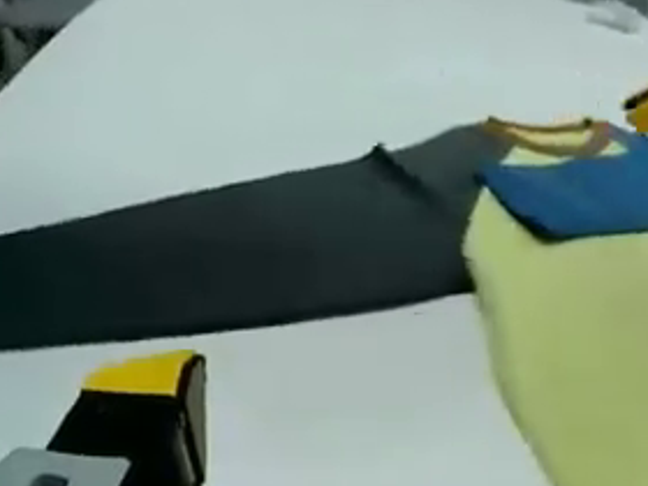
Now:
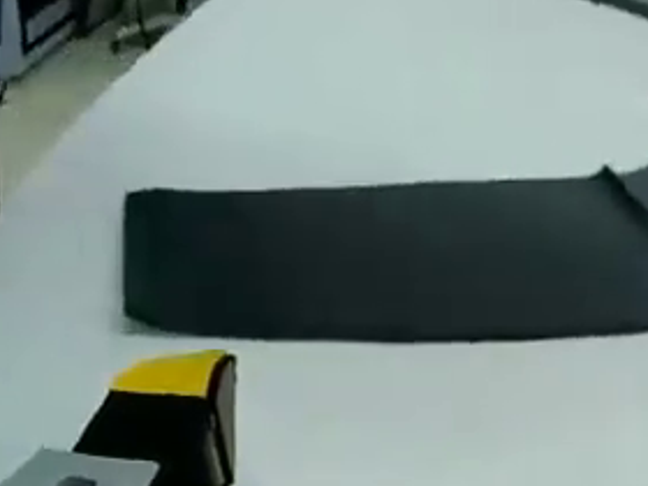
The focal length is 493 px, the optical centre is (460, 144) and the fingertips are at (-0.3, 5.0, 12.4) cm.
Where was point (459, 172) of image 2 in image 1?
[253, 170]
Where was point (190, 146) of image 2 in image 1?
[19, 192]
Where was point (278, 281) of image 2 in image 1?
[64, 298]
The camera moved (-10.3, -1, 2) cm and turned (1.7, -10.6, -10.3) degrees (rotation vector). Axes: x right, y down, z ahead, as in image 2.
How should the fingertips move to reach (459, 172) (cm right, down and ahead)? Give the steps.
In image 1: (253, 170)
Lens distortion: too large to triangulate
Depth: about 32.5 cm
Right of the camera = (x - centre x) * depth / focal length = (459 - 460) * 32.5 / 493 = -0.1 cm
Down from the camera = (y - centre y) * depth / focal length = (172 - 144) * 32.5 / 493 = 1.8 cm
Offset = (right, down, depth) - fingertips = (-0.1, 1.8, 32.5) - (-0.3, 5.0, 12.4) = (0.2, -3.2, 20.1) cm
Between the fingers? no
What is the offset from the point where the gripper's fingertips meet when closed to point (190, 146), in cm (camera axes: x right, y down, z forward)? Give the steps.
In image 1: (19, 192)
Lens distortion: too large to triangulate
Depth: about 26.4 cm
Right of the camera: about -16.2 cm
Down from the camera: about 0.1 cm
Offset = (right, down, depth) - fingertips = (-16.2, 0.1, 26.4) - (-0.3, 5.0, 12.4) = (-15.9, -4.9, 14.0) cm
Between the fingers? no
